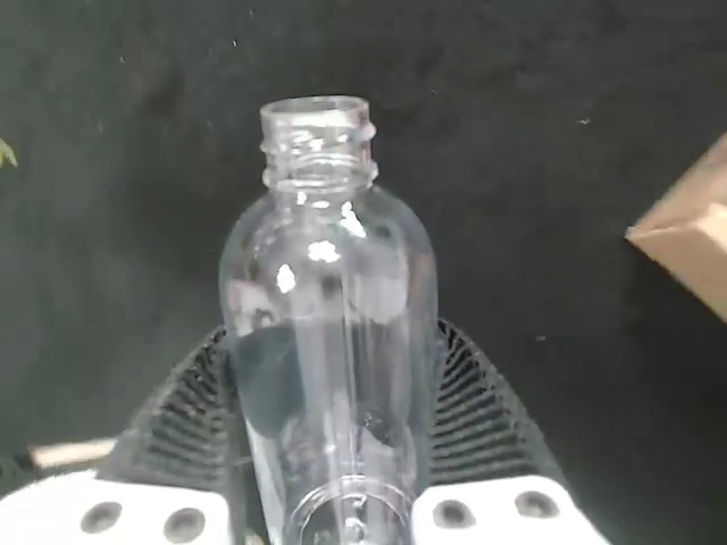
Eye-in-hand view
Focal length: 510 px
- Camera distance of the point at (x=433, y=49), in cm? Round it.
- The camera is 18cm from the point at (x=433, y=49).
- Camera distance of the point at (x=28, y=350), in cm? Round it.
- The camera is 21cm from the point at (x=28, y=350).
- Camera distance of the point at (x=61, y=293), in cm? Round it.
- The camera is 21cm from the point at (x=61, y=293).
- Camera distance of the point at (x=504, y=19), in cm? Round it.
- The camera is 17cm from the point at (x=504, y=19).
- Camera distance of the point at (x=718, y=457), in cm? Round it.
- The camera is 16cm from the point at (x=718, y=457).
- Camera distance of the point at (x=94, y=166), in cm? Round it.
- The camera is 20cm from the point at (x=94, y=166).
